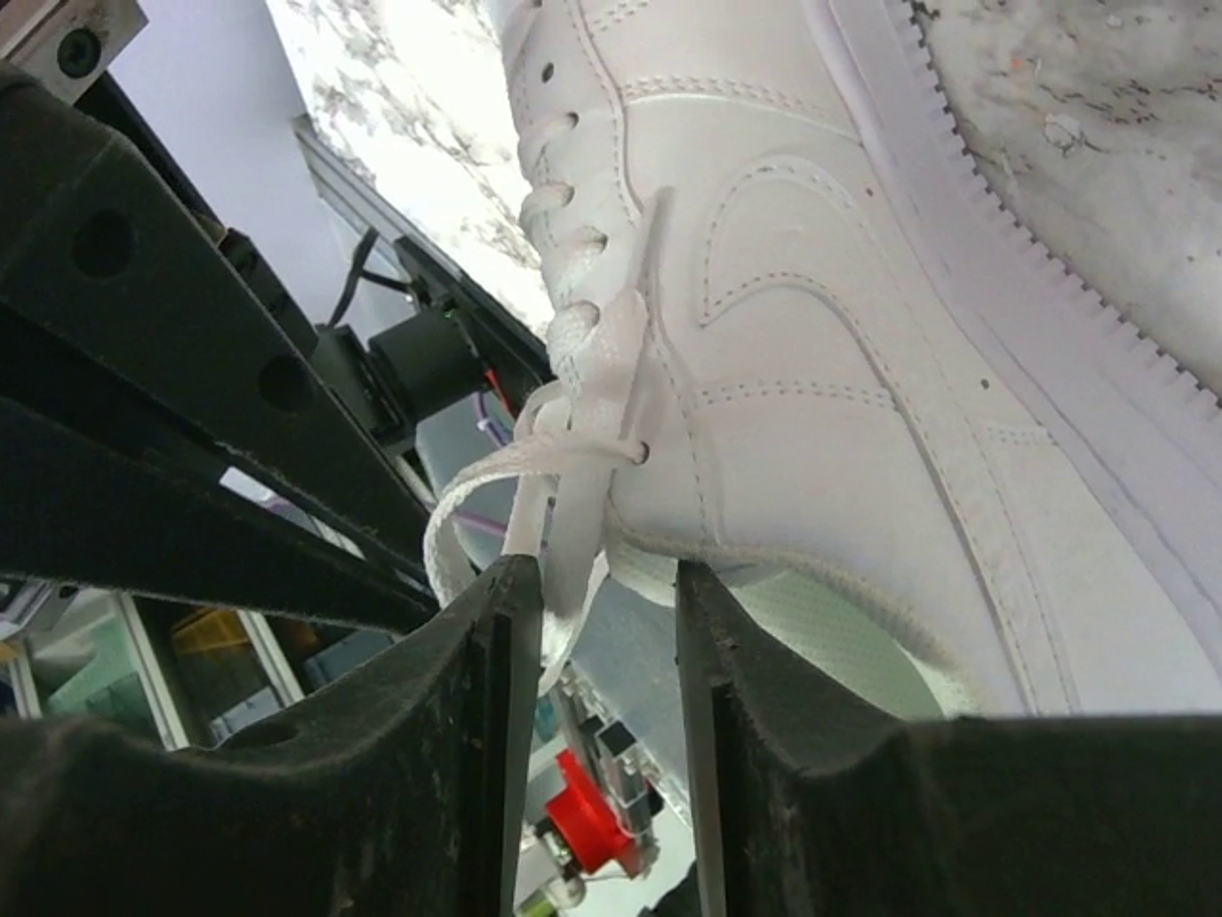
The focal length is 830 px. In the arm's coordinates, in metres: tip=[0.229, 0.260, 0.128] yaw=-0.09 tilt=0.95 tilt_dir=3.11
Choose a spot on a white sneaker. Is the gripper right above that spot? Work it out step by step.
White sneaker: pixel (858, 411)
Going straight down, the gripper lands at: (605, 568)
Gap right in the picture ≈ 0.013 m
Gap up in the picture ≈ 0.025 m
Picture right, in the arm's axes = (cos(yaw), sin(yaw)) = (cos(-0.09), sin(-0.09)) = (0.996, -0.090)
Picture up, in the arm's axes = (-sin(yaw), cos(yaw)) = (0.090, 0.996)
Move = gap right * picture right + gap up * picture up = 0.013 * (0.996, -0.090) + 0.025 * (0.090, 0.996) = (0.015, 0.024) m
New position = tip + move = (0.229, 0.260) + (0.015, 0.024) = (0.244, 0.284) m
Length of the move = sqrt(0.015^2 + 0.024^2) = 0.028 m
Lined up (within 0.02 m)? 0.028 >= 0.02, so no
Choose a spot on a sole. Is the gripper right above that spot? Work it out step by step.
Sole: pixel (1211, 511)
Going straight down, the gripper lands at: (605, 568)
Gap right in the picture ≈ 0.058 m
Gap up in the picture ≈ 0.003 m
Picture right, in the arm's axes = (cos(yaw), sin(yaw)) = (cos(-0.09), sin(-0.09)) = (0.996, -0.090)
Picture up, in the arm's axes = (-sin(yaw), cos(yaw)) = (0.090, 0.996)
Move = gap right * picture right + gap up * picture up = 0.058 * (0.996, -0.090) + 0.003 * (0.090, 0.996) = (0.058, -0.002) m
New position = tip + move = (0.229, 0.260) + (0.058, -0.002) = (0.287, 0.258) m
Length of the move = sqrt(0.058^2 + (-0.002)^2) = 0.058 m
Lined up (within 0.02 m)? 0.058 >= 0.02, so no
